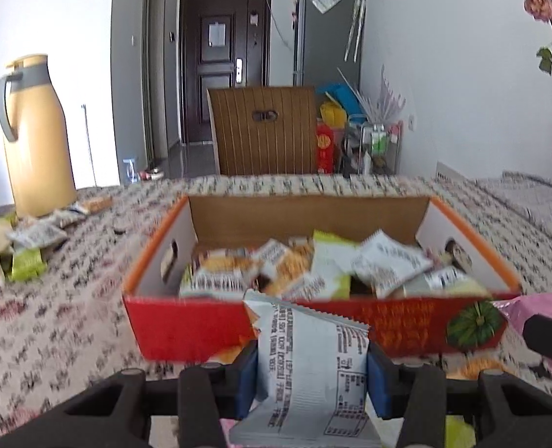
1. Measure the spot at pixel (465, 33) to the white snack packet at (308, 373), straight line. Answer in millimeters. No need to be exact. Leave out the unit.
1641
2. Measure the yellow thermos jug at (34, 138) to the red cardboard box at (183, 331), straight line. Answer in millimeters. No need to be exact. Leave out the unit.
533
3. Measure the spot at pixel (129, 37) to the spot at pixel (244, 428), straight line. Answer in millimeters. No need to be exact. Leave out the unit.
3321
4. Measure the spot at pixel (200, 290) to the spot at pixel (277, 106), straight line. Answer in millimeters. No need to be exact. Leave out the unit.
1081
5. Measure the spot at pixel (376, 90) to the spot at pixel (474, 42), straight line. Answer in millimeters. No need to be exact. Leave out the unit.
1315
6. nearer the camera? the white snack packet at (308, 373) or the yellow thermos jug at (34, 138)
white snack packet
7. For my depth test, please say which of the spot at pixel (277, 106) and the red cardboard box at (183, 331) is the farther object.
spot at pixel (277, 106)
